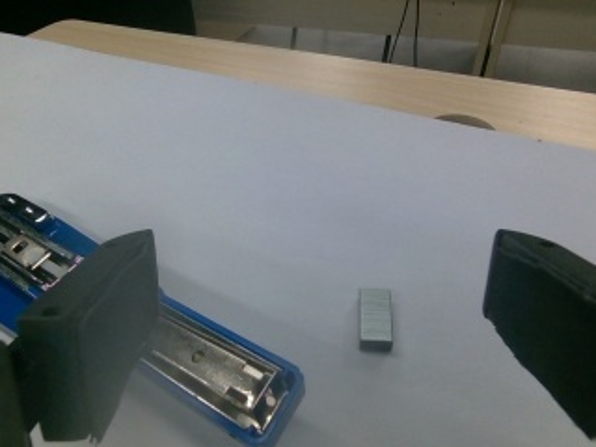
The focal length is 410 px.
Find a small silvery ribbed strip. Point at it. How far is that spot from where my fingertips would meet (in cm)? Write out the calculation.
Where the fingertips would meet: pixel (316, 246), depth ≈ 11.2 cm
Small silvery ribbed strip: pixel (373, 297), depth ≈ 16.7 cm
Forward = object depth − fingertip depth = 16.7 − 11.2 = 5.5 cm
Right of the fingertips ≈ 2.8 cm
Down from the fingertips ≈ 2.4 cm
Distance = √(forward² + right² + down²) = √(5.5² + 2.8² + 2.4²) = 6.6 cm
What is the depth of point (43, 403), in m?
0.064
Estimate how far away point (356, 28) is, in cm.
132.5
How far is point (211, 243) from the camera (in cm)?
20.7
